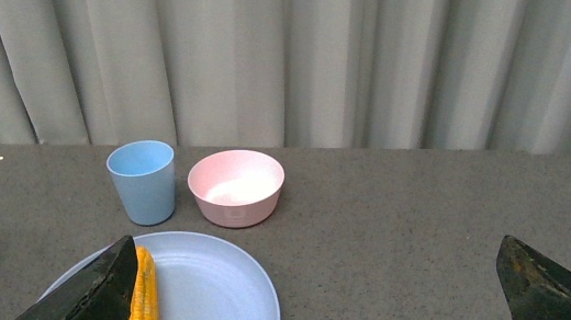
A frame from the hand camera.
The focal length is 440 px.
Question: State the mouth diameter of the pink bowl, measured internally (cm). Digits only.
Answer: 11.3

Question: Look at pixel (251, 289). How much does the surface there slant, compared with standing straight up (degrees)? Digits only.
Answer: 55

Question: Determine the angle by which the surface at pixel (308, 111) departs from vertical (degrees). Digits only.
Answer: 0

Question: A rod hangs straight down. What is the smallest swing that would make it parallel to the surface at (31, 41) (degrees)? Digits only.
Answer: 6

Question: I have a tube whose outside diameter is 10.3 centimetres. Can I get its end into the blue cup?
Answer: no

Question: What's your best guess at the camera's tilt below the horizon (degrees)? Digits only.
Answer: 32

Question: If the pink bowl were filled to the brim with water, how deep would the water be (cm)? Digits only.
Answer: 4.3

